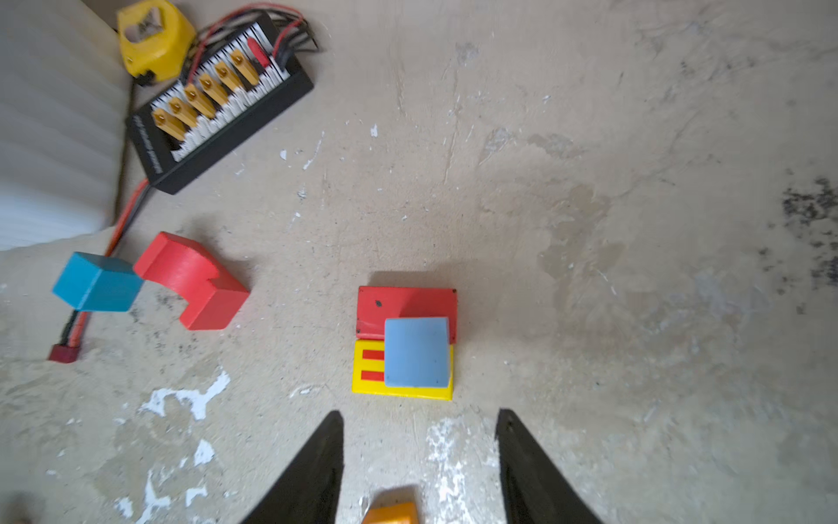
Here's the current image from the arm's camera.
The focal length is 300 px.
Query: In standard image coordinates, where y grows downward, which of the red block at (176, 263) or the yellow block at (362, 386) has the larger y value?
Result: The yellow block
Query: If you were aiming the camera, would you swing it right or left to put the red block at (176, 263) dead centre?
Result: Left
Query: If a divider were set up midway between the red block at (176, 263) and the yellow block at (362, 386), which compartment would the red block at (176, 263) end up in, from the camera's view: left or right?
Result: Left
